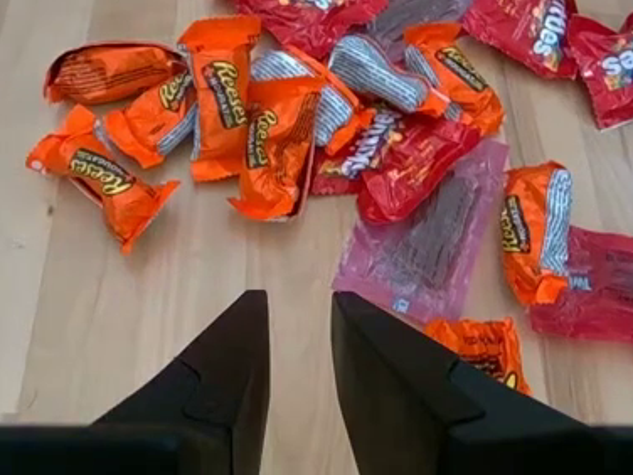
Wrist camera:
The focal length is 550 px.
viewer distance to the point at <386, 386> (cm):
7.6
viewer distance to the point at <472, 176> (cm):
29.4
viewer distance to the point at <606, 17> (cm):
36.0
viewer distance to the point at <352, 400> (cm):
9.3
